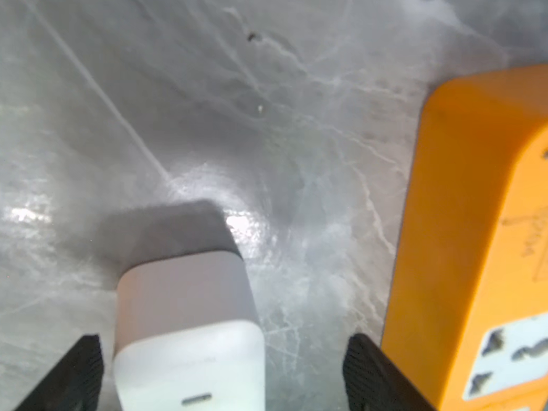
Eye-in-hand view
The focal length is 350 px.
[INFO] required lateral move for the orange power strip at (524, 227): Right
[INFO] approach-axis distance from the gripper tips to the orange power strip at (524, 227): 0.8 centimetres
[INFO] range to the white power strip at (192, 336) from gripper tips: 1.4 centimetres
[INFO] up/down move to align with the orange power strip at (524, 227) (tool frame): 3.3 centimetres up
